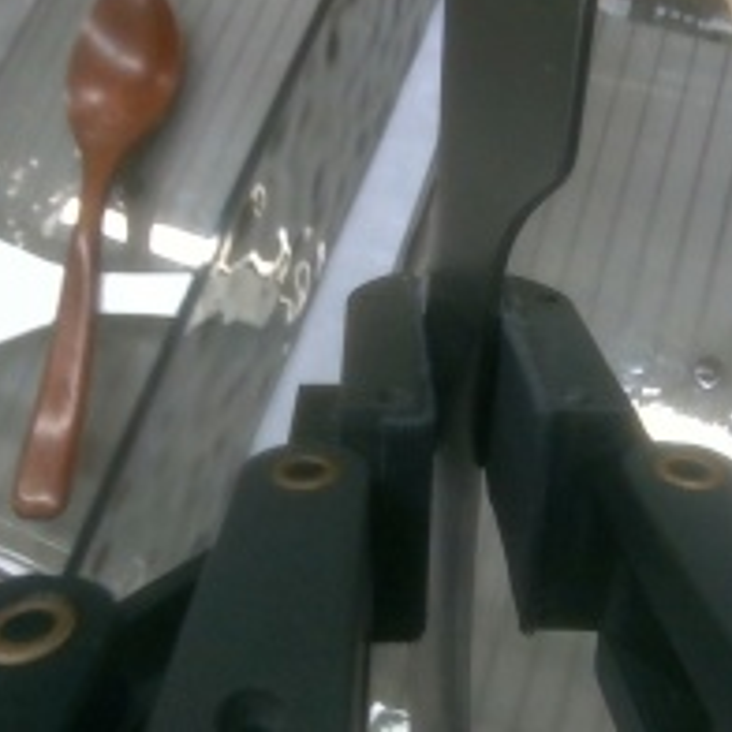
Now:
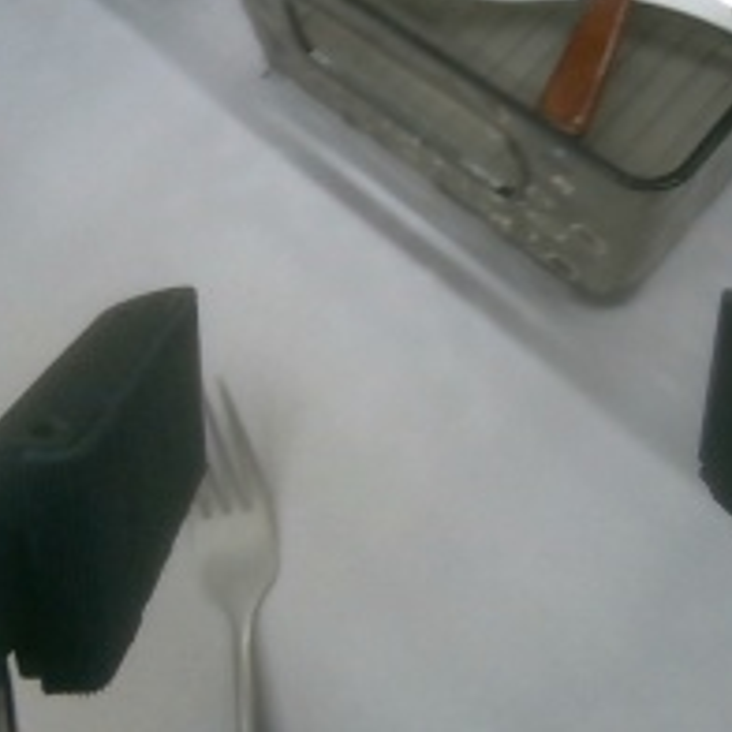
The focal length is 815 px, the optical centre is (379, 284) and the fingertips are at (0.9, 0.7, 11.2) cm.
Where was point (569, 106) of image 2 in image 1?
[42, 478]
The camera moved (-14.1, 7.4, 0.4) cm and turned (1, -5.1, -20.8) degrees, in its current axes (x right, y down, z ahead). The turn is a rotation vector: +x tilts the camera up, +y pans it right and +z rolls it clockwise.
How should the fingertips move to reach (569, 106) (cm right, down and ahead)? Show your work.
Match in image 1: (42, 478)
Lens distortion: small
With the camera's turn undone = (42, 478) rotated by (-1, 5.1, 20.8) degrees = (75, 370)
Parallax in x = 75 − 569 = -494 px
Pixels from centre = 75 − 379 = -304 px
Depth = (focal length × move right − pixels from centre × move ahead) ÷ parallax = (815 × (-14.1) − (-304) × 0.4) ÷ (-494) = (-11491.5 − (-121.6)) ÷ (-494) = -11369.9 ÷ (-494) = 23.0 cm
Right of the camera = (x − centre x) × depth ÷ focal length = (569 − 379) × 23.0 ÷ 815 = 5.4 cm
Down from the camera = (y − centre y) × depth ÷ focal length = (106 − 284) × 23.0 ÷ 815 = -5.0 cm
Offset = (right, down, depth) − fingertips = (5.4, -5.0, 23.0) − (0.9, 0.7, 11.2) = (4.5, -5.7, 11.8) cm
Between the fingers? no
